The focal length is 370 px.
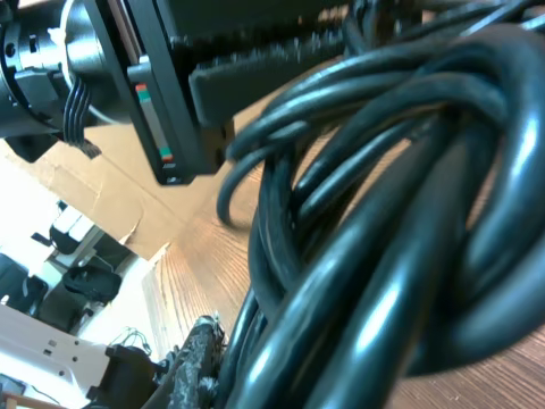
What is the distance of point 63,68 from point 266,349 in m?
0.129

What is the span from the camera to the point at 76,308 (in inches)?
124.42

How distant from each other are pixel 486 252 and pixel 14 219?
3.675 metres

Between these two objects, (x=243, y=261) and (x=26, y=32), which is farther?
(x=243, y=261)

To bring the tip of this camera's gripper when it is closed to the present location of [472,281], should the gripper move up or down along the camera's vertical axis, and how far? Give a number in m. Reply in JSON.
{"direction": "up", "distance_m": 0.021}

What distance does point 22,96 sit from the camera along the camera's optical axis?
0.486ft

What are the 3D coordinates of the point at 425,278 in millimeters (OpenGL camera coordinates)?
(25, -12, -63)

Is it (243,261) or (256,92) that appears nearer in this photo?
(256,92)

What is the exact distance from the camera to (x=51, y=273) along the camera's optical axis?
10.244 ft

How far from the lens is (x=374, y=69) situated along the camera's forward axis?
8.7 cm

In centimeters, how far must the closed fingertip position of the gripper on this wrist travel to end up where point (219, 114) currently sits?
7.4

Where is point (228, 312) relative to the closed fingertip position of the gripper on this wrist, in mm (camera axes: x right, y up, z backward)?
(-66, -146, -516)

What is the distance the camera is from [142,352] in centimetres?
45.1

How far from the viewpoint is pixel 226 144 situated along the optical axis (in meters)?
0.149

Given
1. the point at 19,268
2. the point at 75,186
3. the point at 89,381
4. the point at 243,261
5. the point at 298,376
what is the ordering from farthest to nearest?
the point at 19,268, the point at 75,186, the point at 243,261, the point at 89,381, the point at 298,376

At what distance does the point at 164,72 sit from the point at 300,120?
5.4cm

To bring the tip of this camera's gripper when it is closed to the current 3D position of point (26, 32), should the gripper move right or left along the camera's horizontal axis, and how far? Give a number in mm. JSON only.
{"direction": "left", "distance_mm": 87}

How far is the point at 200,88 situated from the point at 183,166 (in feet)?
0.110

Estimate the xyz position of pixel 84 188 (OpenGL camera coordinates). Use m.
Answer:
(-0.462, 0.041, -0.873)

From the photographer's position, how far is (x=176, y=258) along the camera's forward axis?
895 mm

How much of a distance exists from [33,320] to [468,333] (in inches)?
17.38

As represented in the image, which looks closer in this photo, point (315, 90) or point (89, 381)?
point (315, 90)

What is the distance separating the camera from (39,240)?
3074mm

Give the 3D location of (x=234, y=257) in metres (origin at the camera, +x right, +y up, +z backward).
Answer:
(-0.074, -0.102, -0.710)

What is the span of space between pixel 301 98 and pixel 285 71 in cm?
3.4

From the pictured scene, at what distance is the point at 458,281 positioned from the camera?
0.065 m

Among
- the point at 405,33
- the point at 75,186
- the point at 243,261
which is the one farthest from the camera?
the point at 75,186
